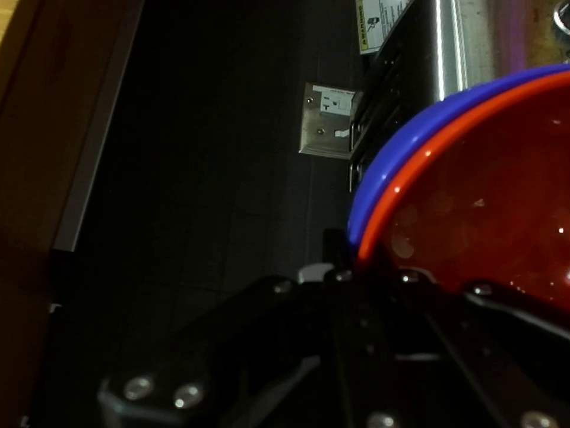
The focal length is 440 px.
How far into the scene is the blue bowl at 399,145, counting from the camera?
13.8 cm.

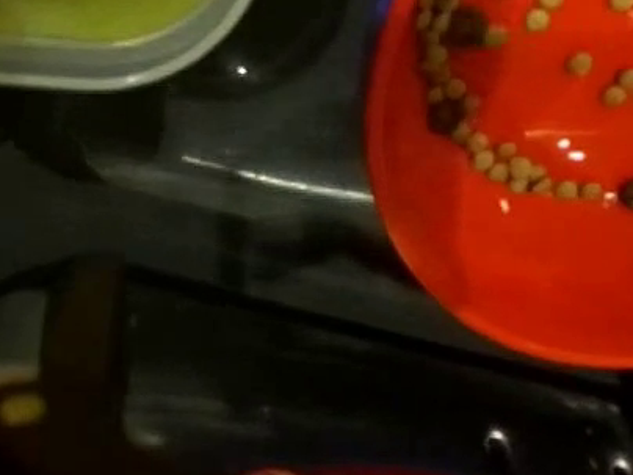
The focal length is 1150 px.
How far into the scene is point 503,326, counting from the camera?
27.0 cm.

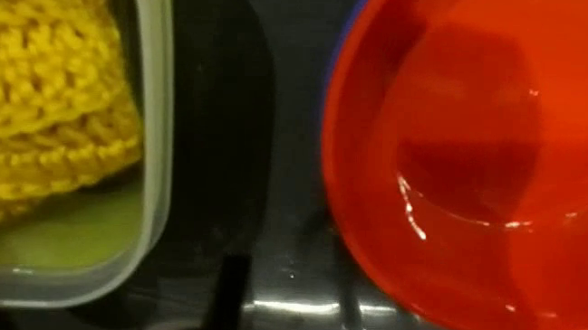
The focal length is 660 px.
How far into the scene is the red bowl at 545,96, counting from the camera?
21.8 cm.

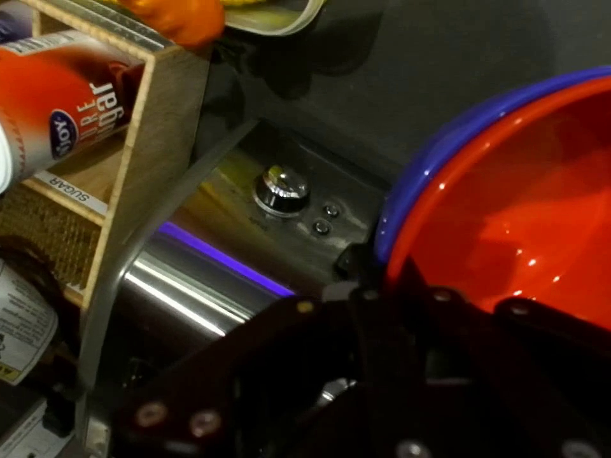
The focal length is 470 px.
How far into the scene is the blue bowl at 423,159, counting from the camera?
14.3 cm.

